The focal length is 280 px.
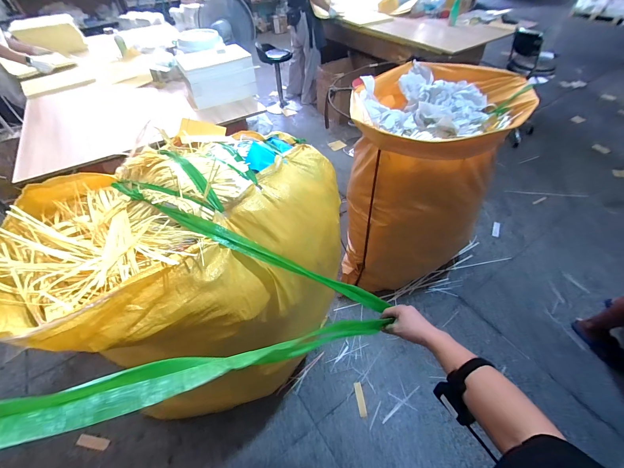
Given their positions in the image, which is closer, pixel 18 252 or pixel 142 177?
pixel 18 252

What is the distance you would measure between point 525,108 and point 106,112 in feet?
7.357

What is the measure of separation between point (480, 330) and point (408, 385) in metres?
0.554

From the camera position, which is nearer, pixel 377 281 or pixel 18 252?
pixel 18 252

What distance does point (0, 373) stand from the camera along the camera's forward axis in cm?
151.2

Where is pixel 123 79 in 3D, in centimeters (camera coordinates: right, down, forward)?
(-131.6, -107.5, 194.3)

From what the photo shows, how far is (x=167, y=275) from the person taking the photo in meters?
0.506

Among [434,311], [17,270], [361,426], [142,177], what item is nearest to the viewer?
[17,270]

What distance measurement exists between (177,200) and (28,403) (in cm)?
41.0

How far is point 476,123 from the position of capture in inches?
51.66

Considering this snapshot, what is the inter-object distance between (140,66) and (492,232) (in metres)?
2.855

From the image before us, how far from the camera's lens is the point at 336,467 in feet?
3.877

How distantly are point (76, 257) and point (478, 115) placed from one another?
1.604 m

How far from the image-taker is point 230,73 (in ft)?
5.314

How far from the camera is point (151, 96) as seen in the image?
5.944 ft

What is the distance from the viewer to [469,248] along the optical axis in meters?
1.985

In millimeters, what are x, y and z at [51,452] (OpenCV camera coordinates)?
(-1192, 1002, 1276)

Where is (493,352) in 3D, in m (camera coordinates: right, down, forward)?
(0.979, 0.638, 1.498)

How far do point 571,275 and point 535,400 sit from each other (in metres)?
0.832

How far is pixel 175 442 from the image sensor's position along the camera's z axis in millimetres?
1295

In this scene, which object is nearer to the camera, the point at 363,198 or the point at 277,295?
the point at 277,295

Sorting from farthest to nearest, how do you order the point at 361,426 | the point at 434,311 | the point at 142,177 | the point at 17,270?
the point at 434,311 → the point at 361,426 → the point at 142,177 → the point at 17,270

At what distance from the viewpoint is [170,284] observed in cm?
50.8
